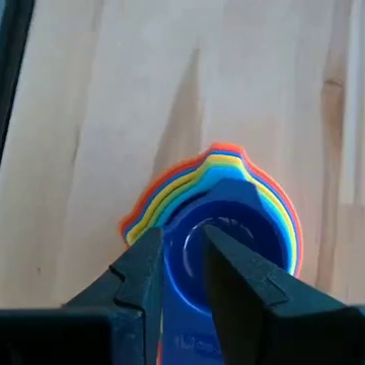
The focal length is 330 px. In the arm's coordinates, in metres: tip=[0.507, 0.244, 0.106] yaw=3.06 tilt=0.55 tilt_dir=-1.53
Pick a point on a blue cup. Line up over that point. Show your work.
Blue cup: at (242, 232)
Where the gripper would land: (184, 240)
Error right in the picture ≈ 0.027 m
Error up in the picture ≈ 0.004 m
Picture right, in the arm's axes = (cos(yaw), sin(yaw)) = (cos(3.06), sin(3.06)) = (-0.997, 0.082)
Picture up, in the arm's axes = (-sin(yaw), cos(yaw)) = (-0.082, -0.997)
Move = error right × picture right + error up × picture up = 0.027 × (-0.997, 0.082) + 0.004 × (-0.082, -0.997) = (-0.027, -0.002) m
New position = tip + move = (0.507, 0.244) + (-0.027, -0.002) = (0.480, 0.242) m
Length of the move = √((-0.027)² + (-0.002)²) = 0.027 m
Lined up already (within 0.02 m)? 0.027 ≥ 0.02, so no
